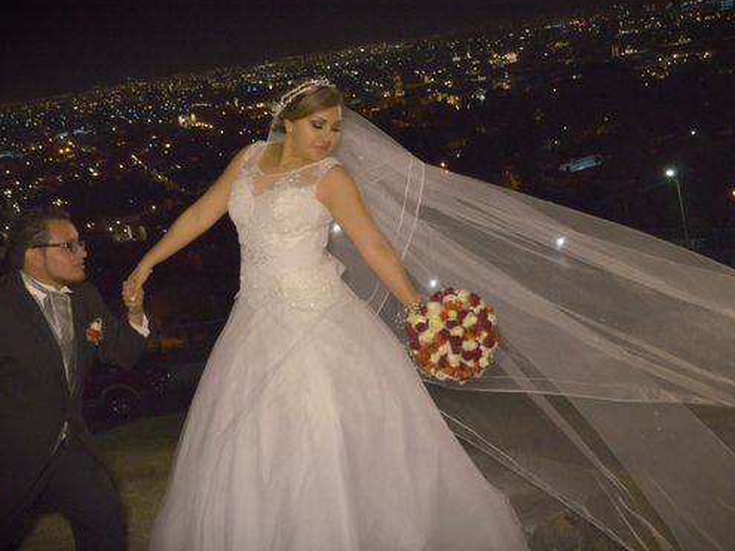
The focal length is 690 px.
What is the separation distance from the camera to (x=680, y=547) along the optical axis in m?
3.33

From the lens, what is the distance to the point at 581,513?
12.1 feet

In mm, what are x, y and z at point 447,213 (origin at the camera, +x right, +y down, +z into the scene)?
(490, -380, 4220)

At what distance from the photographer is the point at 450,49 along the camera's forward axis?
27.6m

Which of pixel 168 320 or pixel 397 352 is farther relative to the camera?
pixel 168 320

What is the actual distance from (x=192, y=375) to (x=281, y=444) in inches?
907

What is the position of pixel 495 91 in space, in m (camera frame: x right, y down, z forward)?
(8.32, -11.96, 45.08)

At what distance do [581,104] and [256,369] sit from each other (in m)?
42.5

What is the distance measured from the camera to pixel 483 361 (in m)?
3.35

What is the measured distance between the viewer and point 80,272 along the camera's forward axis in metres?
3.47

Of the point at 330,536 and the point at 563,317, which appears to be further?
the point at 563,317

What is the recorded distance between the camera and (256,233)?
141 inches

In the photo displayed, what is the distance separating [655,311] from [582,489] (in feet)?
3.82

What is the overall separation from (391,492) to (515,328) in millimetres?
1254

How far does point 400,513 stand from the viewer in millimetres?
3341

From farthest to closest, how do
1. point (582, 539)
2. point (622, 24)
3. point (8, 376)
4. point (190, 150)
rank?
1. point (190, 150)
2. point (622, 24)
3. point (582, 539)
4. point (8, 376)

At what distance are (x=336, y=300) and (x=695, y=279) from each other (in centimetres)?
225

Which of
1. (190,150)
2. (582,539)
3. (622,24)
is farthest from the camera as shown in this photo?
(190,150)

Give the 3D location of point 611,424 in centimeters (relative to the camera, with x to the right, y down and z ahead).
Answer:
(131, 80, 366)

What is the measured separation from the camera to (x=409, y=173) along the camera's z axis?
4.12m

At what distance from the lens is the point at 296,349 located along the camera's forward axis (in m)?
3.44

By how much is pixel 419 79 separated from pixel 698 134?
77.2ft

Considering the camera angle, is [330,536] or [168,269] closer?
[330,536]
